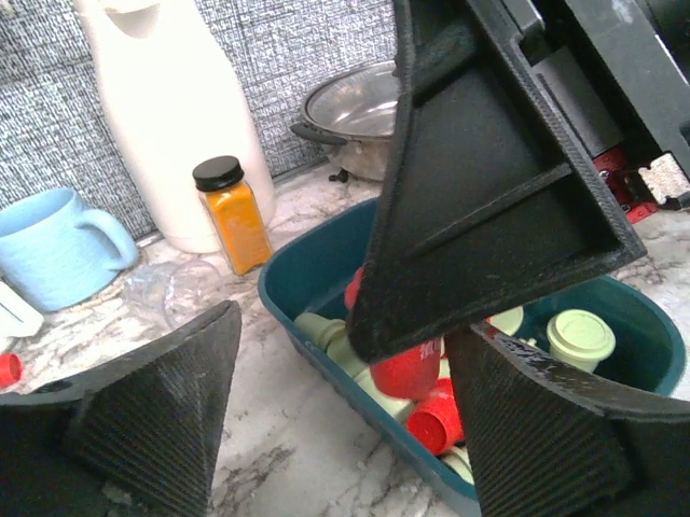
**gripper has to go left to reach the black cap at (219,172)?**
Yep

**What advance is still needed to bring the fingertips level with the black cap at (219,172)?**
The forward offset of the black cap at (219,172) from the gripper's fingertips along the approach axis is 20.4 cm.

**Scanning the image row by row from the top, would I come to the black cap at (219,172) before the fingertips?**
Yep.

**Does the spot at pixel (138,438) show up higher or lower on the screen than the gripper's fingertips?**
In the photo, the spot at pixel (138,438) appears lower than the gripper's fingertips.

